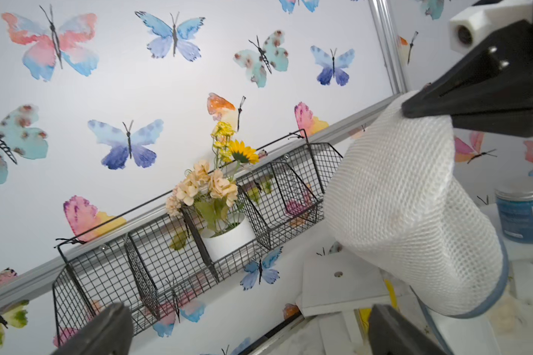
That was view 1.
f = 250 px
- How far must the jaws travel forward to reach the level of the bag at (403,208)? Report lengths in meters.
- 0.079 m
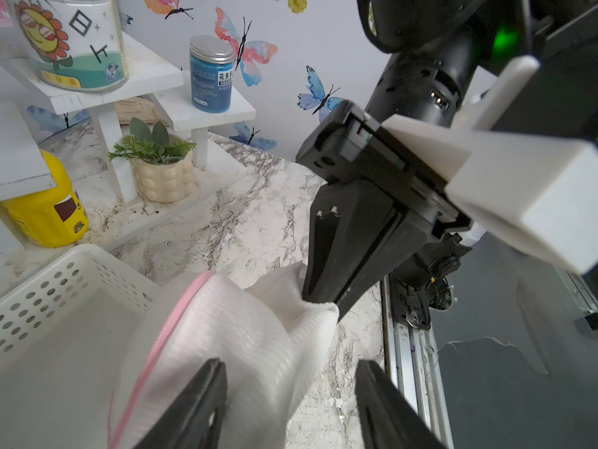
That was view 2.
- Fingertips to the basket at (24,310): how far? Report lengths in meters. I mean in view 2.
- 0.343 m
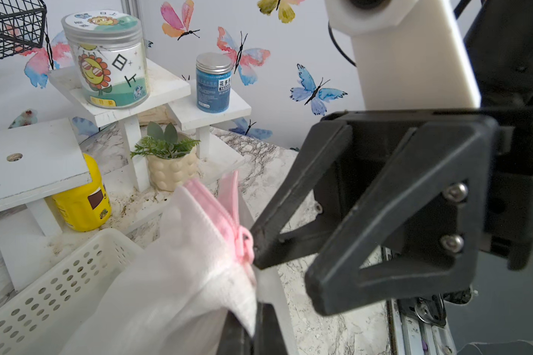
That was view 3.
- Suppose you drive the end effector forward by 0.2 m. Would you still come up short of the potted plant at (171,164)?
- yes
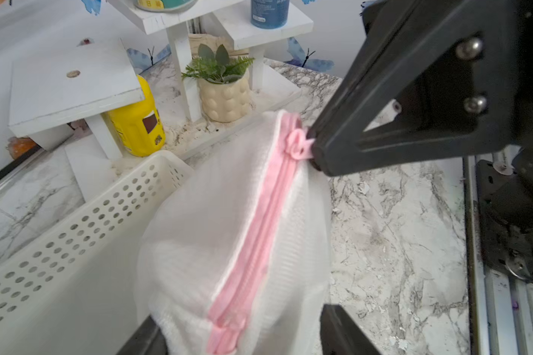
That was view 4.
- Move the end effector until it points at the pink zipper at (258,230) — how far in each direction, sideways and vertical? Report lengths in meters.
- right: 0.004 m, then up: 0.033 m
